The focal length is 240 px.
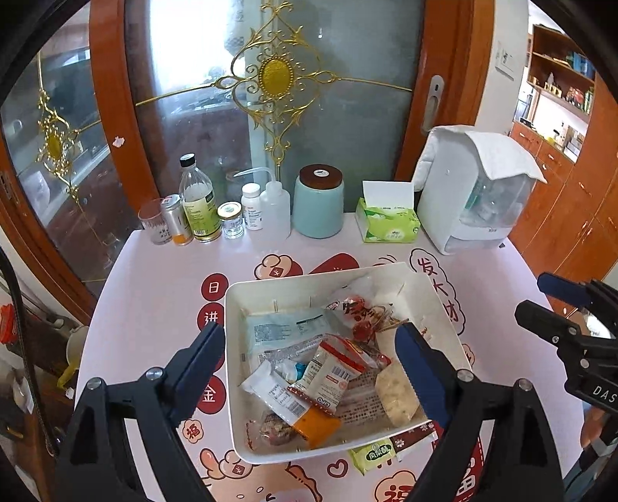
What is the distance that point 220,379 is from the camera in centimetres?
30.7

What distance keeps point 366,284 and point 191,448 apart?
371mm

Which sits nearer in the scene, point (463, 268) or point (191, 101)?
point (191, 101)

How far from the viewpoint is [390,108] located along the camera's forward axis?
1.443ft

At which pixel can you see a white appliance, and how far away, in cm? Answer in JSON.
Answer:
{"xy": [476, 193], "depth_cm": 37.6}

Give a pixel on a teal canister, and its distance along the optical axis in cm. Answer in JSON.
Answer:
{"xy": [319, 200], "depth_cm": 45.3}

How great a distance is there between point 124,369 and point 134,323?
0.311 feet

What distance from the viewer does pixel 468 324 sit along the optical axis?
0.380 m

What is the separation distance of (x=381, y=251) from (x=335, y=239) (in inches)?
4.14

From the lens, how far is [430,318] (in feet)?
1.109

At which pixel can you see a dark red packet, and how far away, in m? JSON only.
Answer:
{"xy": [412, 441], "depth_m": 0.230}

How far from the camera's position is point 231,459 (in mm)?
221

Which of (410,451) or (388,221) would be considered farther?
(388,221)

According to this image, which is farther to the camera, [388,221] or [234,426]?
[388,221]

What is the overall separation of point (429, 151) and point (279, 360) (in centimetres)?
49.5

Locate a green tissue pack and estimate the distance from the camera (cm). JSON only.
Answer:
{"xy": [388, 220], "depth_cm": 48.4}

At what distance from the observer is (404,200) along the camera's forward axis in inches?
19.78

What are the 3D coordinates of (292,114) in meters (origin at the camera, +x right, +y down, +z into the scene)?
(-0.032, -0.279, 0.428)

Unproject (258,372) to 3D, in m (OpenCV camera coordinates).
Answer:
(-0.063, 0.150, 0.264)

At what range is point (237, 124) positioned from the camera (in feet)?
1.396

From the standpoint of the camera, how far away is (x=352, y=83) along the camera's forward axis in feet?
1.293

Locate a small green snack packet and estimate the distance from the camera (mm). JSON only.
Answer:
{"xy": [373, 454], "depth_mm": 224}

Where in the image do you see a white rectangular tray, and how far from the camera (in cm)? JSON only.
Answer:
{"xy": [237, 348], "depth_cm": 30.1}
